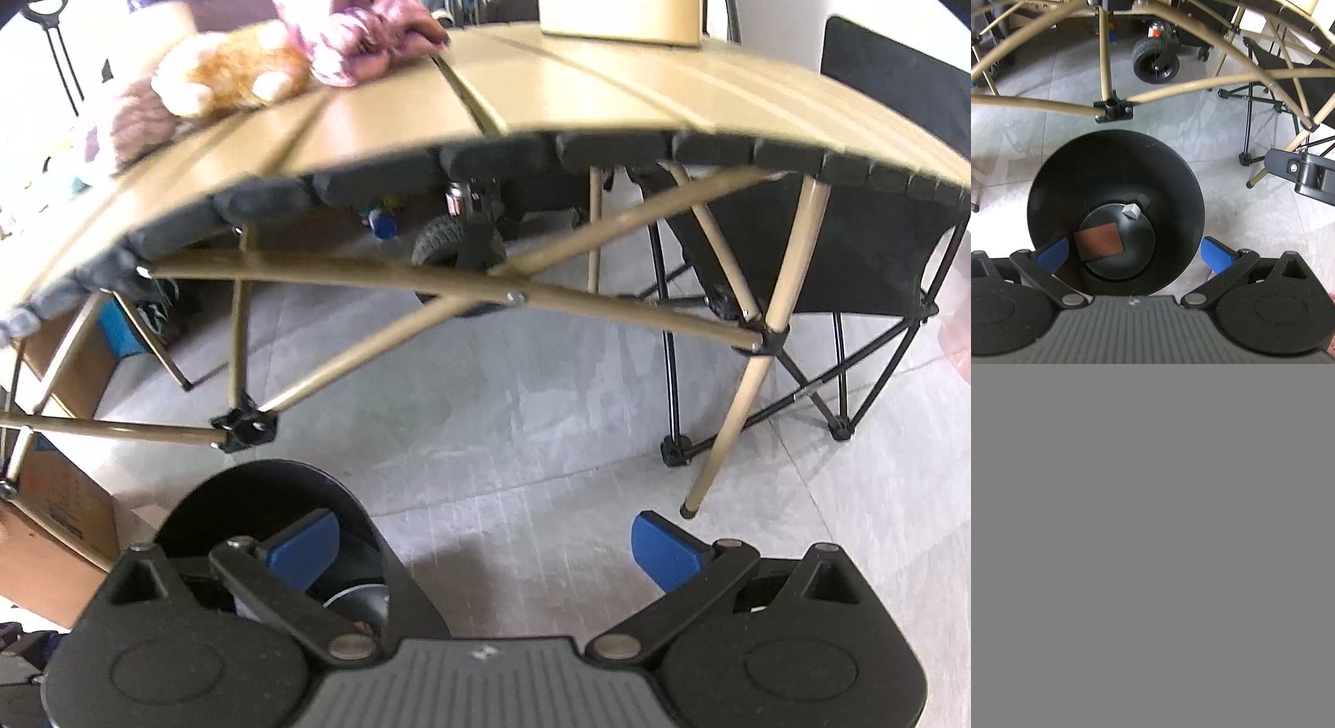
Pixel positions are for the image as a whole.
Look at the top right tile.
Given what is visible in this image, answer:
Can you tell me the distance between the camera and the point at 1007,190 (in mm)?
482

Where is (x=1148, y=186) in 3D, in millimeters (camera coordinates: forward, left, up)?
(393, 8, -9)

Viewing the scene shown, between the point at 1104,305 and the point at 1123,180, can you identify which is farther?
the point at 1123,180

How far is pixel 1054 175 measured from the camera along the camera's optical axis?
0.267m

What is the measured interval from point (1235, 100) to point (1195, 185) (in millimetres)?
687

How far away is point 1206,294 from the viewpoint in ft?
0.208

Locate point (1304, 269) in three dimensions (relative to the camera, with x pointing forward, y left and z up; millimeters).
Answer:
(70, -71, -39)

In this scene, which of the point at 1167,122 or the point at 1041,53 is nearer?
the point at 1167,122

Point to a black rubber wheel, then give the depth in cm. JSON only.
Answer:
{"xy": [1155, 63], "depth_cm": 64.0}

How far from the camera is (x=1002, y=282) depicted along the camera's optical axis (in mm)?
56

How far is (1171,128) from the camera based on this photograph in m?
0.655

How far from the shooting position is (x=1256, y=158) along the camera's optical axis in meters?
0.622

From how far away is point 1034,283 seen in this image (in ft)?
0.205

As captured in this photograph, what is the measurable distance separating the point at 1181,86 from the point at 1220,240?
0.422 m

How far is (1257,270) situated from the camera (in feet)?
0.271

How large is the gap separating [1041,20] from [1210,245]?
225mm

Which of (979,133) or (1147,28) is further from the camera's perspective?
(1147,28)

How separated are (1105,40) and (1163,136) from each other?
399 mm
